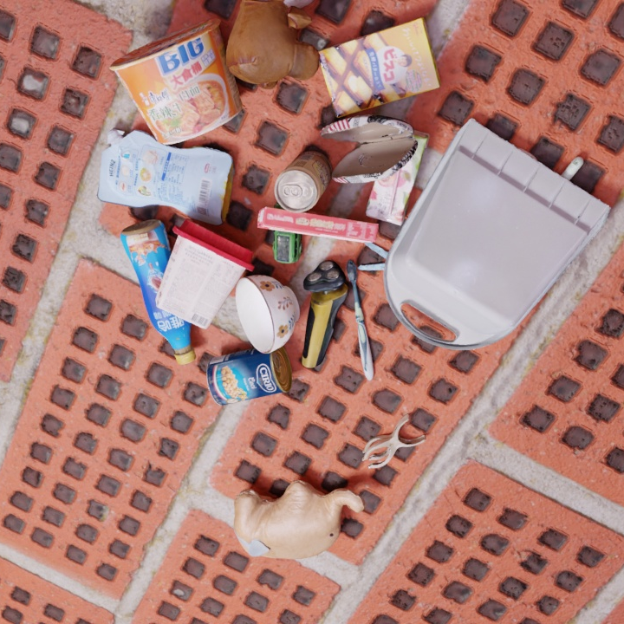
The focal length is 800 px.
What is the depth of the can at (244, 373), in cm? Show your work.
Edge pixels: (207, 382), (290, 365)
True size: about 12.7 cm
Apparent size = sqrt((290 - 207)^2 + (382 - 365)^2) = 85 px
Depth = focal length * true size / apparent size = 800 * 12.7 / 85 = 119.5 cm
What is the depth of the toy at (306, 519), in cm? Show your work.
Edge pixels: (233, 508), (363, 508)
True size: about 20.9 cm
Apparent size = 363 - 233 = 130 px
Depth = focal length * true size / apparent size = 800 * 20.9 / 130 = 128.6 cm
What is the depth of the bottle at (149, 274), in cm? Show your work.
Edge pixels: (138, 222), (186, 363)
True size: about 21.9 cm
Apparent size = sqrt((186 - 138)^2 + (363 - 222)^2) = 149 px
Depth = focal length * true size / apparent size = 800 * 21.9 / 149 = 117.6 cm
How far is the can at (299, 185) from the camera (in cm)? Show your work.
Edge pixels: (279, 205), (327, 157)
True size: about 9.0 cm
Apparent size = sqrt((327 - 279)^2 + (205 - 157)^2) = 68 px
Depth = focal length * true size / apparent size = 800 * 9.0 / 68 = 105.9 cm
